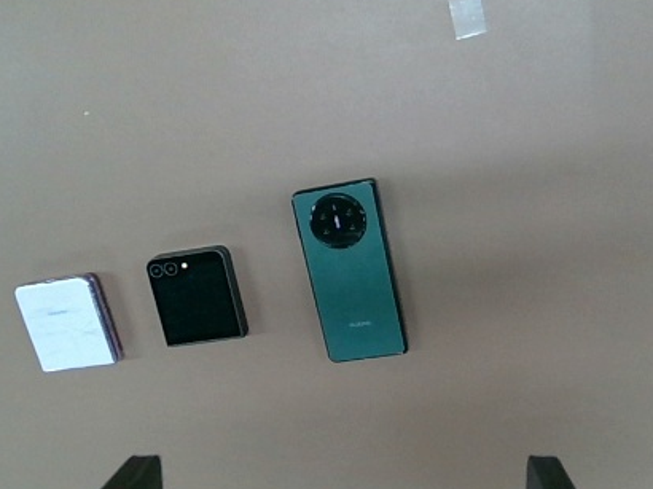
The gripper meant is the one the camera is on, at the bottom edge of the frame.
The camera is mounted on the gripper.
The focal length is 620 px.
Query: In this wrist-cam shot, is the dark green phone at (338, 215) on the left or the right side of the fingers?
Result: Left.
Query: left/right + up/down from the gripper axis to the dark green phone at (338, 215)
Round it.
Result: Left 0.03 metres, up 0.05 metres.
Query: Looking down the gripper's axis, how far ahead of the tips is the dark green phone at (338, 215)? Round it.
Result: About 0.35 metres.
